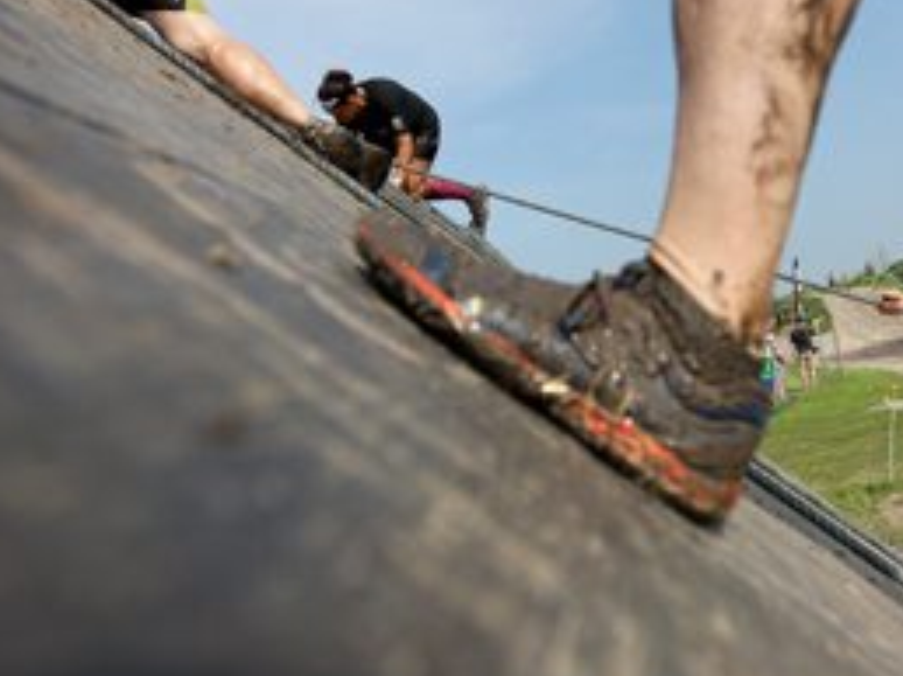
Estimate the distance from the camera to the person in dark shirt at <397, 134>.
about 4.84 m

